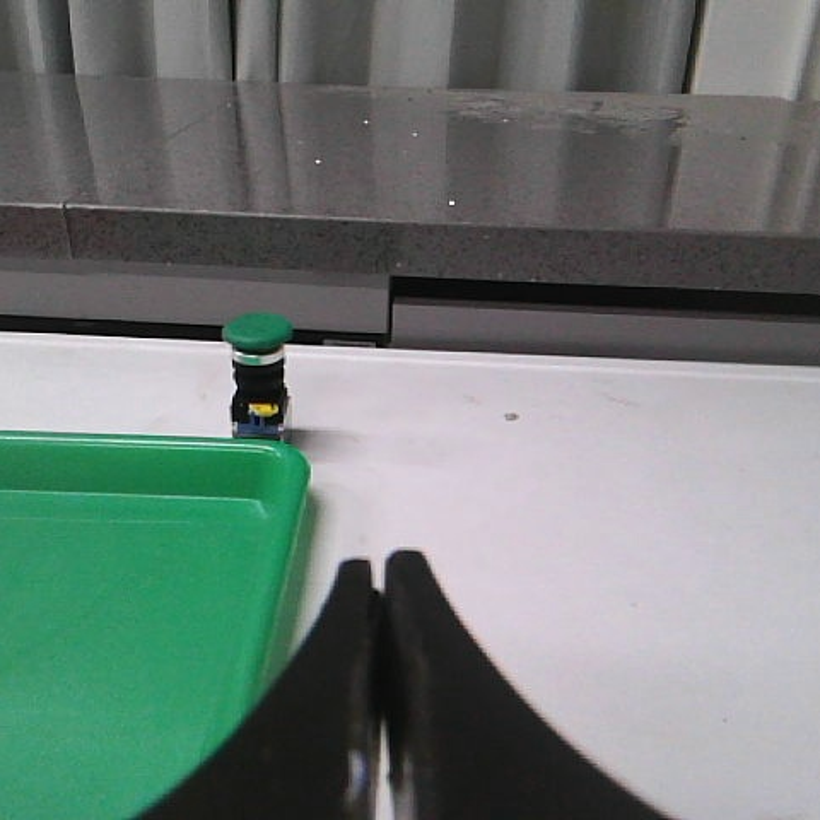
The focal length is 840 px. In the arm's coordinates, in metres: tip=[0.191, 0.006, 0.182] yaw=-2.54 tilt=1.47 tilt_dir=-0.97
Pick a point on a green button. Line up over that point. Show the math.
Green button: pixel (253, 332)
Where the gripper would land: below the image
Gap right in the image ~ -0.069 m
Gap up in the image ~ 0.324 m
Image right, in the arm's axes = (cos(yaw), sin(yaw)) = (cos(-2.54), sin(-2.54)) = (-0.824, -0.566)
Image up, in the arm's axes = (-sin(yaw), cos(yaw)) = (0.566, -0.824)
Move = gap right * image right + gap up * image up = -0.069 * (-0.824, -0.566) + 0.324 * (0.566, -0.824) = (0.240, -0.228) m
Goal = tip + move = (0.191, 0.006) + (0.240, -0.228) = (0.431, -0.222) m
Distance to move = sqrt(0.240**2 + (-0.228)**2) = 0.331 m
Already lined up (within 0.02 m)? 0.331 >= 0.02, so no
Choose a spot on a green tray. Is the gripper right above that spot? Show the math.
Green tray: pixel (64, 605)
Where the gripper would land: below the image
Gap right in the image ~ -0.141 m
Gap up in the image ~ 0.201 m
Image right, in the arm's axes = (cos(yaw), sin(yaw)) = (cos(-2.54), sin(-2.54)) = (-0.824, -0.566)
Image up, in the arm's axes = (-sin(yaw), cos(yaw)) = (0.566, -0.824)
Move = gap right * image right + gap up * image up = -0.141 * (-0.824, -0.566) + 0.201 * (0.566, -0.824) = (0.230, -0.086) m
Goal = tip + move = (0.191, 0.006) + (0.230, -0.086) = (0.421, -0.080) m
Distance to move = sqrt(0.230**2 + (-0.086)**2) = 0.246 m
Lined up (within 0.02 m)? 0.246 >= 0.02, so no
